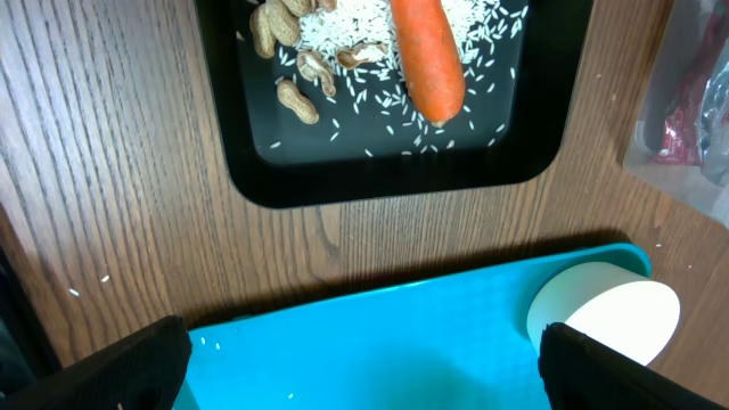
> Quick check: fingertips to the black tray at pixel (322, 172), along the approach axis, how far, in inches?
about 5.7 inches
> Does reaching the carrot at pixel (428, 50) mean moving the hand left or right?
right
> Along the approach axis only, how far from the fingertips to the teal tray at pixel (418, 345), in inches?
about 6.5 inches
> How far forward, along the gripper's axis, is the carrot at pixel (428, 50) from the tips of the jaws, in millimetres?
about 132 millimetres
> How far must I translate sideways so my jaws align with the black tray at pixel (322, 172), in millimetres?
26 millimetres to the left
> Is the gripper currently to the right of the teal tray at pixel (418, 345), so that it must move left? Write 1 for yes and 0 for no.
0
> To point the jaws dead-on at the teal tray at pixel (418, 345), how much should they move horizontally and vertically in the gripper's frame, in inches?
1.8 inches to the right, 7.0 inches down
